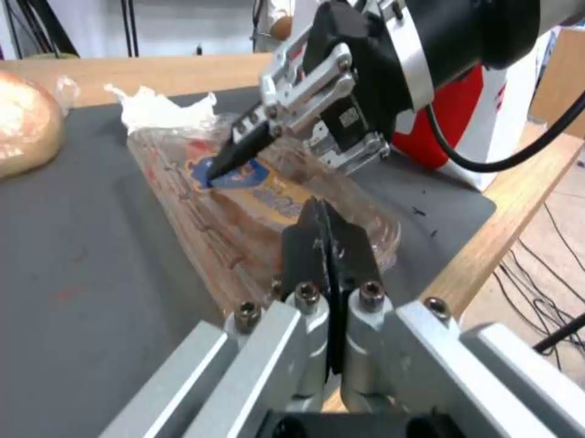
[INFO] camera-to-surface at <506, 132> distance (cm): 31.2
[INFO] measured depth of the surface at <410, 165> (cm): 32.9
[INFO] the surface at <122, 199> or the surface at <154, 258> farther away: surface at <122, 199>
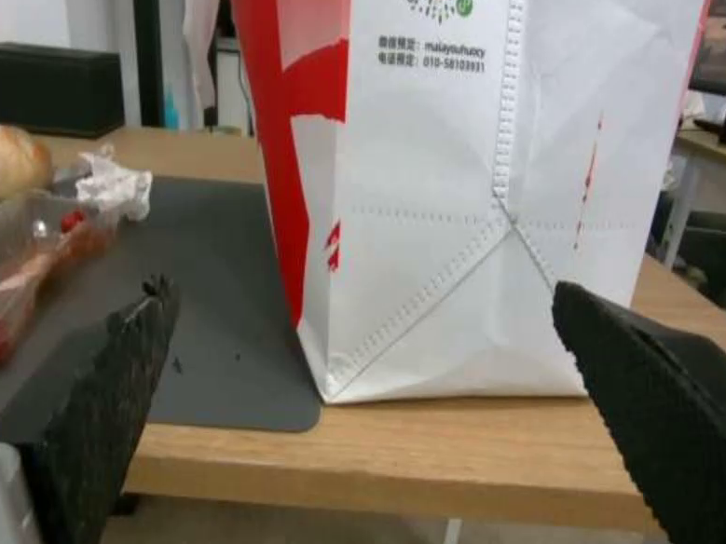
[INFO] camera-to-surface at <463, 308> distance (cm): 28.4
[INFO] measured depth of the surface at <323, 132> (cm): 25.7
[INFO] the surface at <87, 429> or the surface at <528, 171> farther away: surface at <528, 171>
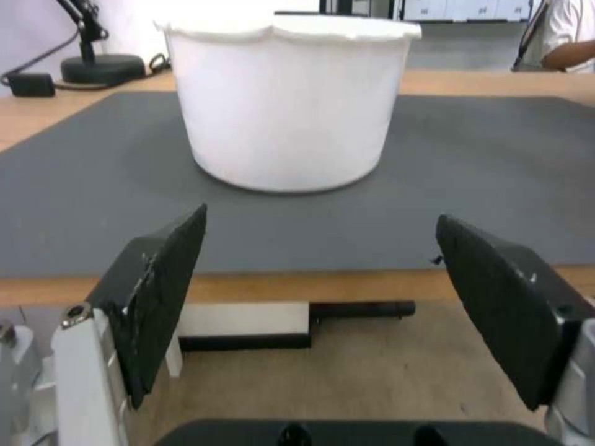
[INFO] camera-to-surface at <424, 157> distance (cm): 30.7
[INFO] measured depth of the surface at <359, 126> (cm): 23.7
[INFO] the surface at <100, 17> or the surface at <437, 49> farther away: surface at <437, 49>
